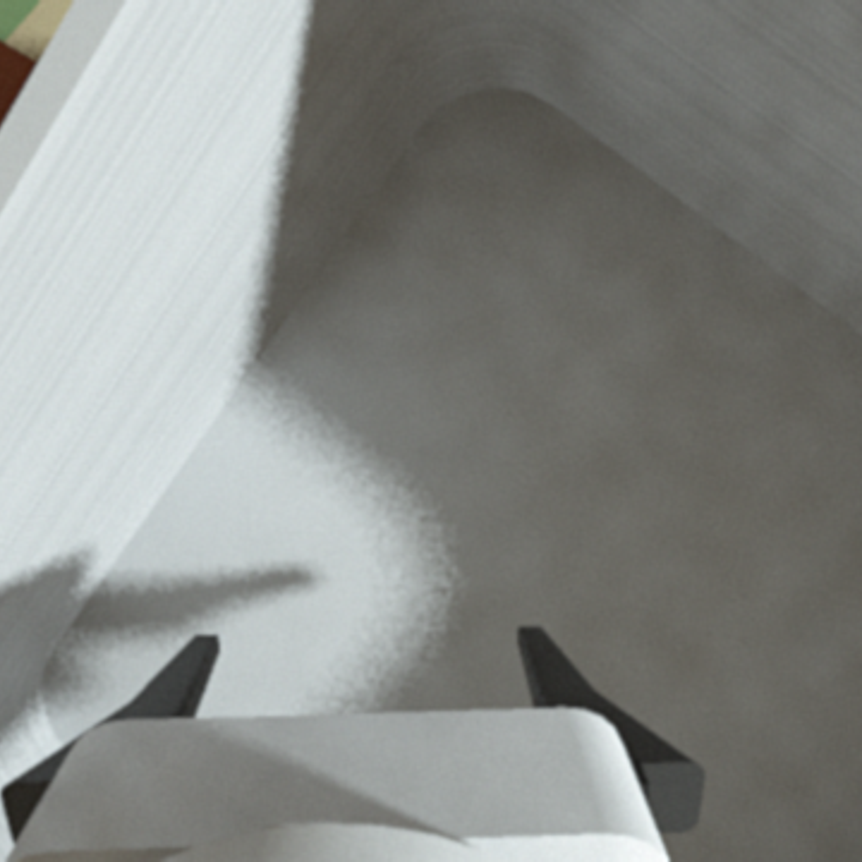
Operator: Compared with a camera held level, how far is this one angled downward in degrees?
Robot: 80
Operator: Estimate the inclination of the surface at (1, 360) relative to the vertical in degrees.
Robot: 0
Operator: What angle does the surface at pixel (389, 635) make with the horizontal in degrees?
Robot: 0
